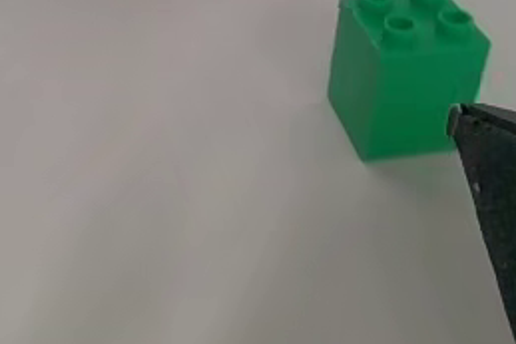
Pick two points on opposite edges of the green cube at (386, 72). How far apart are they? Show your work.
True size: about 4.7 cm
Edges: (329, 79), (487, 60)
Size in pixels = sqrt((487 - 329)^2 + (79 - 60)^2) = 159 px
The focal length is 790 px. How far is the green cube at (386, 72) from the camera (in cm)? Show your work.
Depth = focal length * true size / size in pixels = 790 * 4.7 / 159 = 23.4 cm
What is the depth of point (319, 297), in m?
0.192
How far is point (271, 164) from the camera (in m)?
0.231
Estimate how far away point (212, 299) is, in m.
0.193
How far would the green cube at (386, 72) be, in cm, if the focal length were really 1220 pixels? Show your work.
Depth = focal length * true size / size in pixels = 1220 * 4.7 / 159 = 36.1 cm
